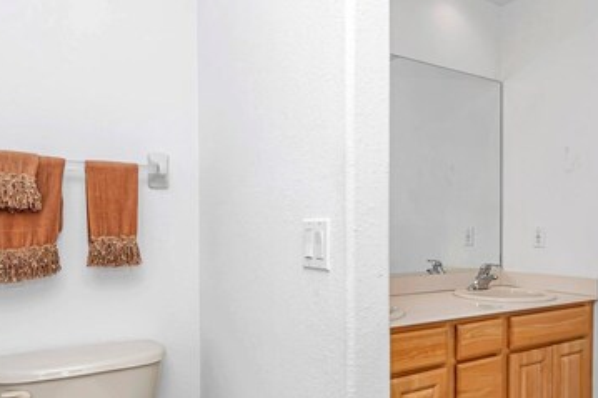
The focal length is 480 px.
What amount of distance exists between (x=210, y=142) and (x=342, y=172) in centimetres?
88

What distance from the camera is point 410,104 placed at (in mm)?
2426

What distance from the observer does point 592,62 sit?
2.27 meters

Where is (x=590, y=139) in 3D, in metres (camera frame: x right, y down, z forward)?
(1.45, -0.30, 2.25)

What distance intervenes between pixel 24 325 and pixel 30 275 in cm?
21

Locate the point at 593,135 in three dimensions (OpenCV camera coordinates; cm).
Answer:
(146, -31, 224)

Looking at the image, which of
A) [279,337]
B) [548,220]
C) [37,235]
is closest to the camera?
[279,337]

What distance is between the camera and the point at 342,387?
102 cm

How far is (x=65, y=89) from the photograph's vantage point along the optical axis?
1.76m

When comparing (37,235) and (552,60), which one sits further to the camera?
(552,60)

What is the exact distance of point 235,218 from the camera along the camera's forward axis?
1.57 meters

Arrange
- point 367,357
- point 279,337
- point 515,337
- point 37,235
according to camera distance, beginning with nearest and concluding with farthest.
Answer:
point 367,357 < point 279,337 < point 37,235 < point 515,337

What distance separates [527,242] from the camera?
2.52 meters

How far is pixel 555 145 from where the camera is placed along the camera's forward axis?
7.93ft

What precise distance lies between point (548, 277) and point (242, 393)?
175 cm

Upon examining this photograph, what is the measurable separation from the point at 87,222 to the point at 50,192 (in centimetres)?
15

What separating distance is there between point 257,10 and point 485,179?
1.76 meters

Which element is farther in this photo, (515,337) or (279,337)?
(515,337)

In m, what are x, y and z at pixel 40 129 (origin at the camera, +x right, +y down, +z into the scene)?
(-0.83, -0.22, 1.72)

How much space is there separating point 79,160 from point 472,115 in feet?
6.48

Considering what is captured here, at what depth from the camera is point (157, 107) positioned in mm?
1887

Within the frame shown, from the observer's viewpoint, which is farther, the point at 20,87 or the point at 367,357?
the point at 20,87

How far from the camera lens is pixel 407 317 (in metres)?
1.72
